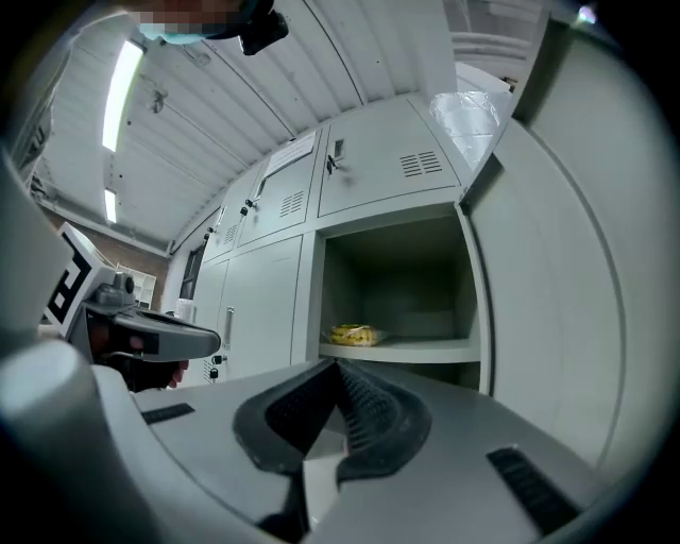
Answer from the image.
Next: depth of the surface at (x=276, y=293) minus depth of the surface at (x=276, y=368). Use a full sentence. -> Taking the surface at (x=276, y=368) as the reference, the surface at (x=276, y=293) is farther away by 4 cm.
Please tell me the depth of the surface at (x=213, y=312) as seen from the camera. Use a full sentence. -> The camera is separated from the surface at (x=213, y=312) by 39 cm.
Determine whether the surface at (x=485, y=232) or the surface at (x=215, y=360) is closer to the camera. Use a full sentence. -> Between the surface at (x=485, y=232) and the surface at (x=215, y=360), the one that comes first in depth is the surface at (x=485, y=232).
Depth estimate for the surface at (x=307, y=180), please. Use a full sentence. -> From where the picture was taken, the surface at (x=307, y=180) is about 36 cm away.
How far off is the surface at (x=290, y=276) from whoever took this picture? Use a full sentence. -> The camera depth at the surface at (x=290, y=276) is 29 cm.
